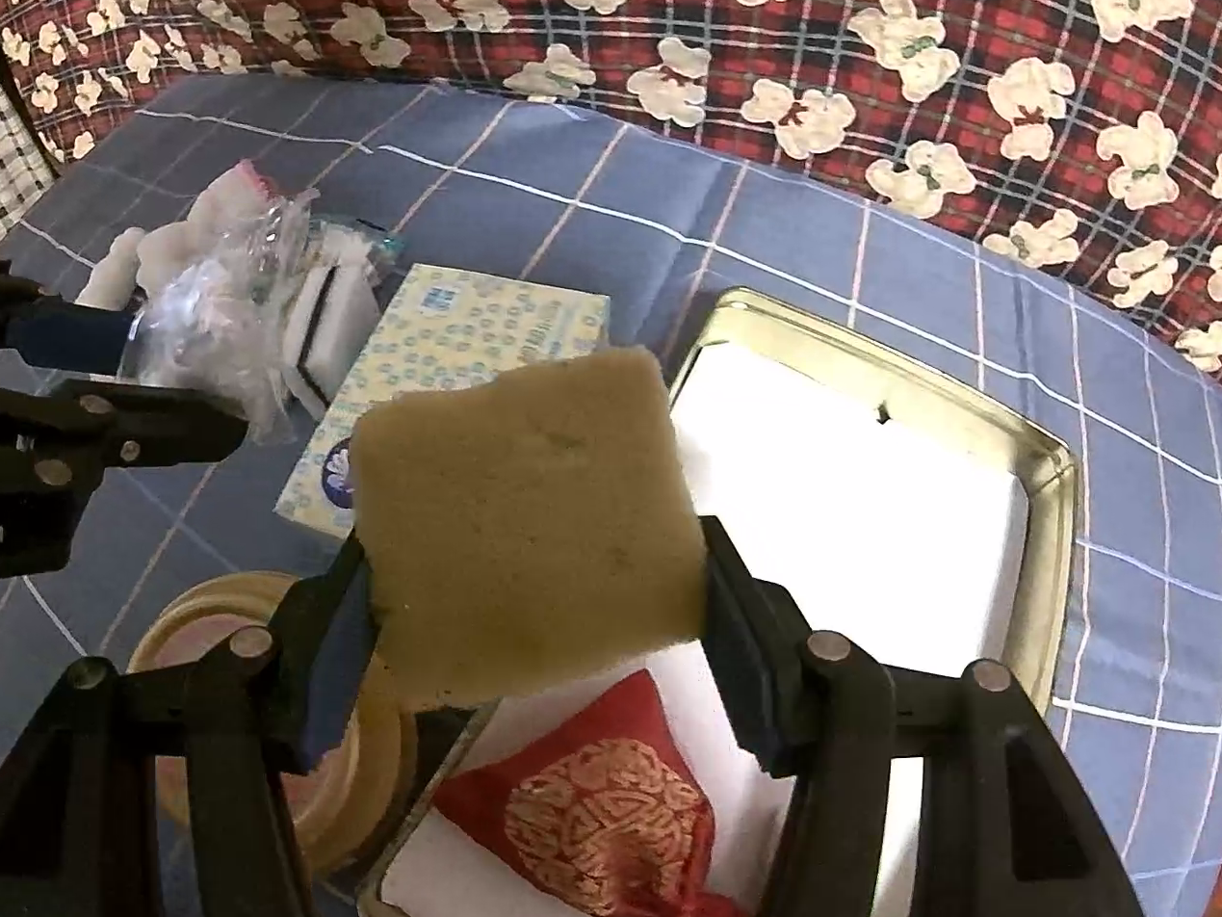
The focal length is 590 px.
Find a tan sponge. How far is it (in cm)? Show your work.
Position in the image: (530, 530)
Endpoints: (369, 566), (690, 493)
Apparent size = sqrt((690 - 369)^2 + (566 - 493)^2) = 329 px
True size ≈ 6.0 cm
Distance = focal length * true size / apparent size = 590 * 6.0 / 329 = 10.8 cm
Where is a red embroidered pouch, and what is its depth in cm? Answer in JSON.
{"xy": [607, 819], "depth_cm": 13.6}
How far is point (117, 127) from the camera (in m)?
0.504
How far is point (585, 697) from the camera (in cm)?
19.0
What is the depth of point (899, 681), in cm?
6.6
